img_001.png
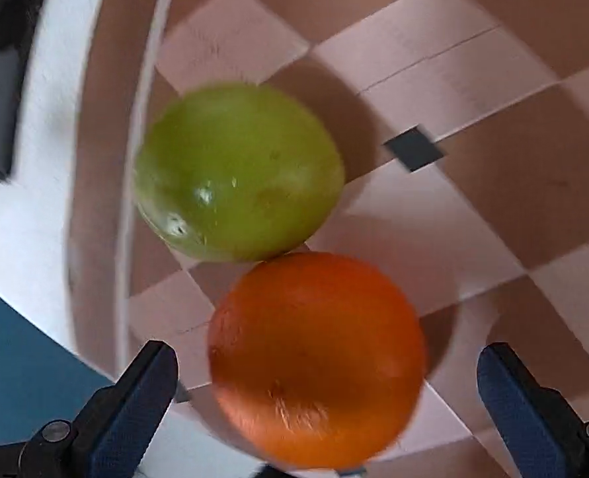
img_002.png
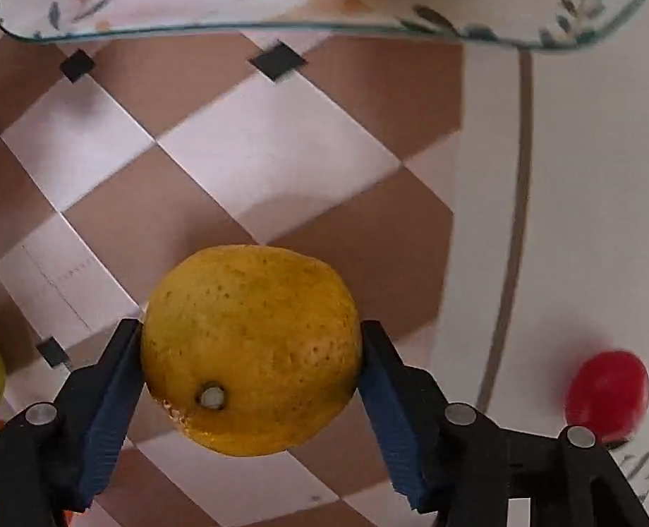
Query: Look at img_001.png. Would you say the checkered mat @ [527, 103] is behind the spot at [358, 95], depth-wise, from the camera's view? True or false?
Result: false
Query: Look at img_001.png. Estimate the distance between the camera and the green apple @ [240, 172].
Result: It's about 98 mm away.
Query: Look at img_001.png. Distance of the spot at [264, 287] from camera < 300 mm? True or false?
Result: true
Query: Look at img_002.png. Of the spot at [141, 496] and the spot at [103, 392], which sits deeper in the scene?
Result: The spot at [141, 496] is the farther one.
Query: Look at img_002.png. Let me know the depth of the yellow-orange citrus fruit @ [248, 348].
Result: Roughly 85 mm.
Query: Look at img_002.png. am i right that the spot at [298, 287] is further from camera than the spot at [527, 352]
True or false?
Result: false
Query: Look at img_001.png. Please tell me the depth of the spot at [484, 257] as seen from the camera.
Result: The camera is 115 mm from the spot at [484, 257].
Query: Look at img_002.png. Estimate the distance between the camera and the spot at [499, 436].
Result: Depth: 75 mm.
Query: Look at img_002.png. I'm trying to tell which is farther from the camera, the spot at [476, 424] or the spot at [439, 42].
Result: I'd go with the spot at [439, 42].
